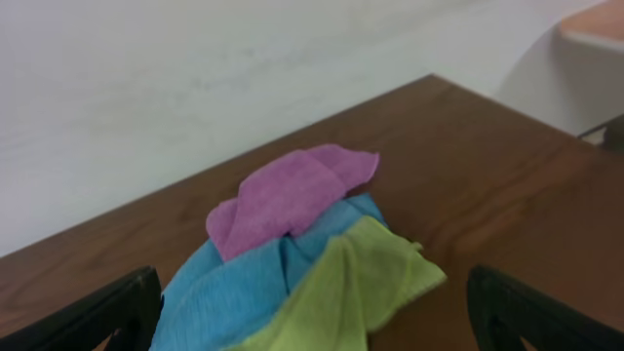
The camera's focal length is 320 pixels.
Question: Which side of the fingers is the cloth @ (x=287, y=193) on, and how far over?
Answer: Left by 1.2 inches.

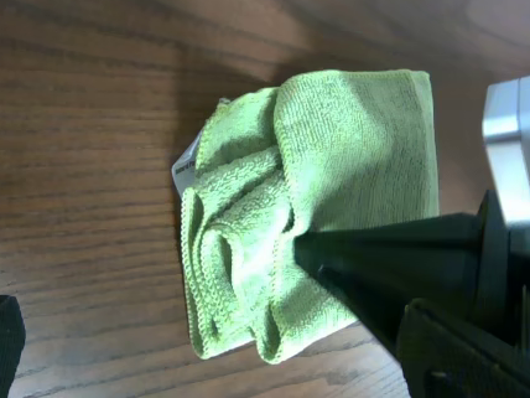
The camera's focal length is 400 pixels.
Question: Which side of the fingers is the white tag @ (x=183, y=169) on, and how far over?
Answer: Left by 0.4 inches.

